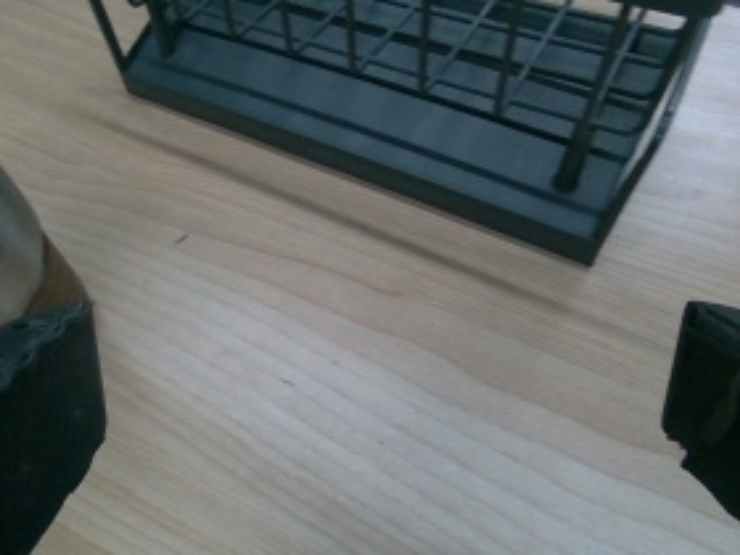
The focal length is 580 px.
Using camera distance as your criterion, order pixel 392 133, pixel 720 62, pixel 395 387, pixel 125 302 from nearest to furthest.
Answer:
pixel 395 387 → pixel 125 302 → pixel 392 133 → pixel 720 62

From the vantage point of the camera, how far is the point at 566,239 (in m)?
0.208

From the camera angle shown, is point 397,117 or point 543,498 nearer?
point 543,498

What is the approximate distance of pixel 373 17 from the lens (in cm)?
25.7

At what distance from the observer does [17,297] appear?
0.156 meters

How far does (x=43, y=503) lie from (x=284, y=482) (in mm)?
108

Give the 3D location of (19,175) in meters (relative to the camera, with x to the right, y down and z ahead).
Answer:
(-0.158, -0.046, 0.248)

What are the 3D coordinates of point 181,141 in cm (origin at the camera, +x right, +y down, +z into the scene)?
(-8.6, -6.2, 25.7)

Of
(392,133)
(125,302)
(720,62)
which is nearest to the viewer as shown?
(125,302)

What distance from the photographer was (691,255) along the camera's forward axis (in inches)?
8.47

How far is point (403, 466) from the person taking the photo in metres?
0.173

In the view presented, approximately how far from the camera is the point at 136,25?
311mm

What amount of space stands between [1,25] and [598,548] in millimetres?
387

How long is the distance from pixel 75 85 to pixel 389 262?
19.4 cm

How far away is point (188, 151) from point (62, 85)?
9.2 centimetres

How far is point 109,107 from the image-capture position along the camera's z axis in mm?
273

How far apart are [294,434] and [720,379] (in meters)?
0.128

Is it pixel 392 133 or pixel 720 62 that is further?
pixel 720 62

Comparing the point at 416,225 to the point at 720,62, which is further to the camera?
the point at 720,62

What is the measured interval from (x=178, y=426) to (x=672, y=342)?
0.165 m

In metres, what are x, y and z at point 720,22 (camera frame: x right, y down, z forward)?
(0.173, -0.127, 0.296)

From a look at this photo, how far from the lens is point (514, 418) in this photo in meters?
0.182

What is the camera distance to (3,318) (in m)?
0.154
